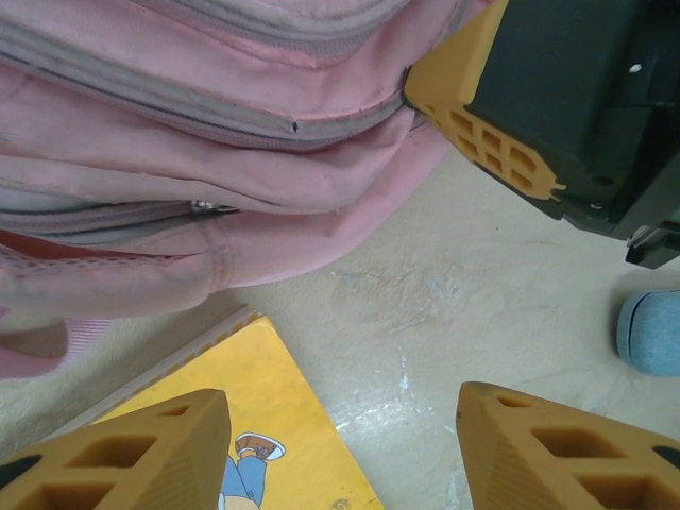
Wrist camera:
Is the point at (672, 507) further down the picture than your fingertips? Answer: Yes.
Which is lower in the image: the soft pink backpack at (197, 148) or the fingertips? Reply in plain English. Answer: The fingertips are lower in the image.
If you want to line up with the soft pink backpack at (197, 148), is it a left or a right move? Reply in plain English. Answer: To bring the tool in line with the soft pink backpack at (197, 148), nudge it left.
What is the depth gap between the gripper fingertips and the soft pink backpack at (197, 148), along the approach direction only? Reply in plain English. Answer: In the gripper's forward direction, the gap from the tips to the soft pink backpack at (197, 148) measures 61mm.
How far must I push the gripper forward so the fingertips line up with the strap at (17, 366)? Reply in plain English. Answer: Ignoring sideways offset, the strap at (17, 366) is ahead of the fingertips along the approach axis by 58mm.
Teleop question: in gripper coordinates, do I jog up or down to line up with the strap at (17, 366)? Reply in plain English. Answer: To aim directly at the strap at (17, 366), the end effector must shift, in its own frame, down.
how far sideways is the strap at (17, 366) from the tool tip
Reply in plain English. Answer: For the fingers to line up with the strap at (17, 366), the hand should shift 130mm left.
